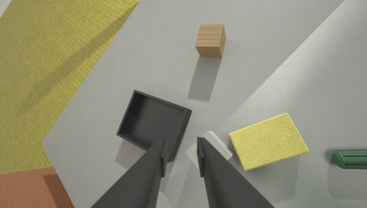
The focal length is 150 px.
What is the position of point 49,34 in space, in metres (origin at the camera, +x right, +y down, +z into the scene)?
(-1.817, -0.947, 2.070)

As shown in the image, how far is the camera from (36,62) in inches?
80.34

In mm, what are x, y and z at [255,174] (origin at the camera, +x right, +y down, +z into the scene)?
(116, 113, 244)

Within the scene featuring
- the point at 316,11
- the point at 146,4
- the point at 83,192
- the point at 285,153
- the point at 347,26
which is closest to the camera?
the point at 285,153

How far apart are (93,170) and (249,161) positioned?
1.147 feet

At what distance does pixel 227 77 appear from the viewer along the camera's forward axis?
293 mm

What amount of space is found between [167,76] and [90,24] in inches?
78.08

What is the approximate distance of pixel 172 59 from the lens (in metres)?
0.35

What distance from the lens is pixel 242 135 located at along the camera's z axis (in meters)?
0.23

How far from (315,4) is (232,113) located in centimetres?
23.7

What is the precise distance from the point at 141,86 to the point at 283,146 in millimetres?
299

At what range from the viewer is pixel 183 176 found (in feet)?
0.93

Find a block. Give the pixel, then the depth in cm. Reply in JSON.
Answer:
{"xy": [211, 40], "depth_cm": 27.2}

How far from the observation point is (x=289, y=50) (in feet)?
0.87

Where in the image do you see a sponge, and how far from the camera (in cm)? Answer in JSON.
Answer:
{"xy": [268, 142], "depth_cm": 21.9}

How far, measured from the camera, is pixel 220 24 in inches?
10.69

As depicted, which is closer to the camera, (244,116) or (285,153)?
(285,153)

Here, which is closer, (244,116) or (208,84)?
(244,116)

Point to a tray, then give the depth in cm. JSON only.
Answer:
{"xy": [153, 123], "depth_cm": 32.7}

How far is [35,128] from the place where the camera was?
175.6cm
